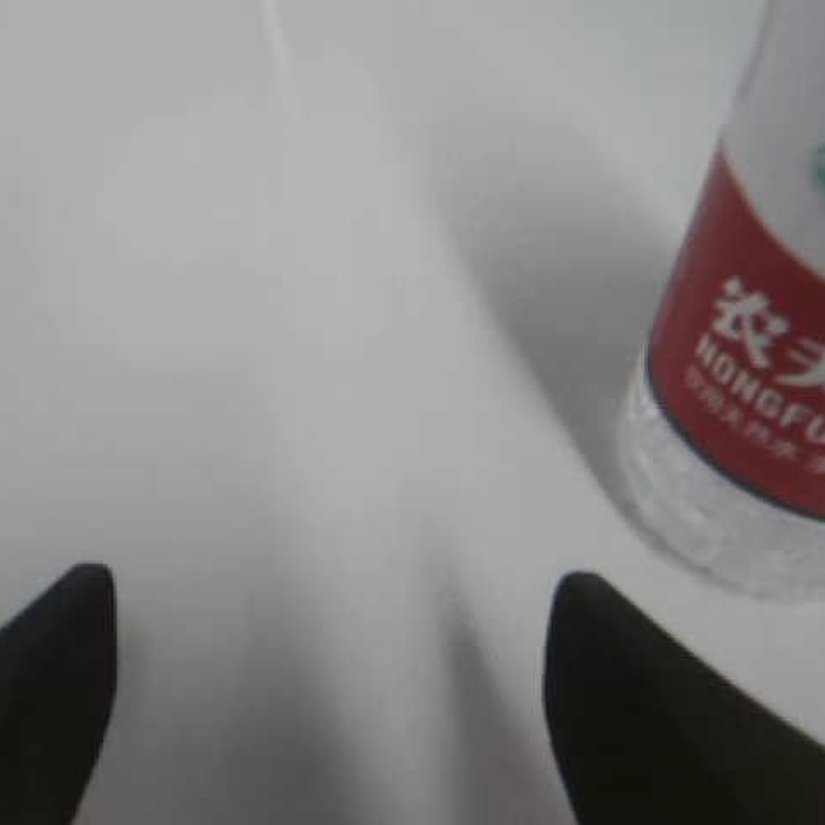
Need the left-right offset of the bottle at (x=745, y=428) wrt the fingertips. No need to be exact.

7 centimetres to the right

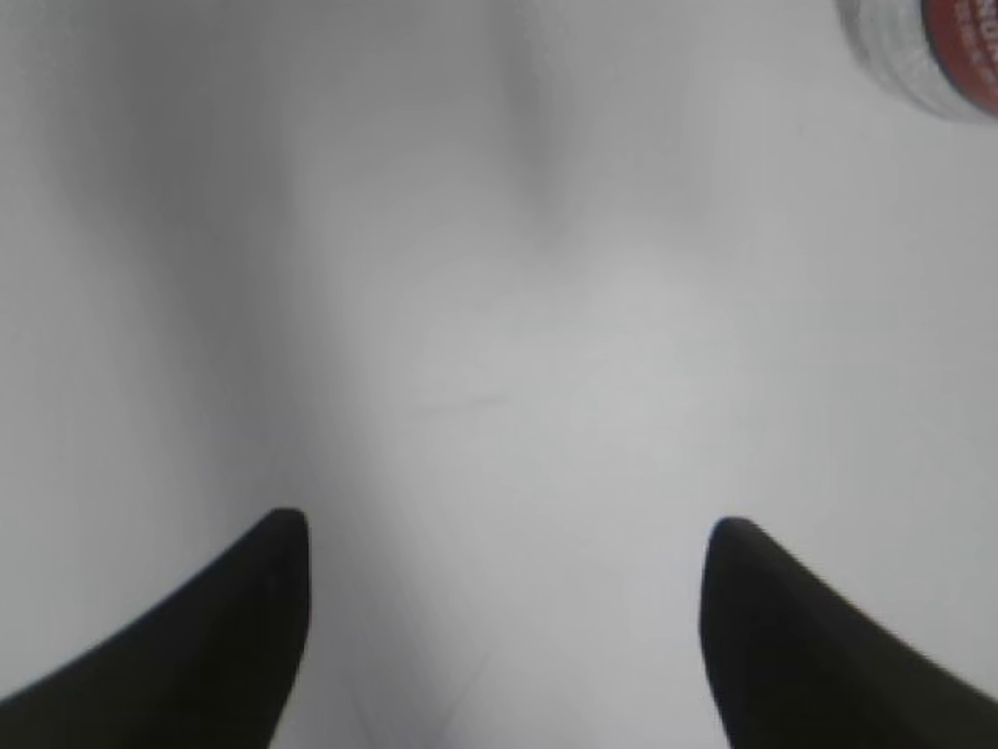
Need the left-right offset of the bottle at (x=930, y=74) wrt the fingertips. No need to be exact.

9 centimetres to the right

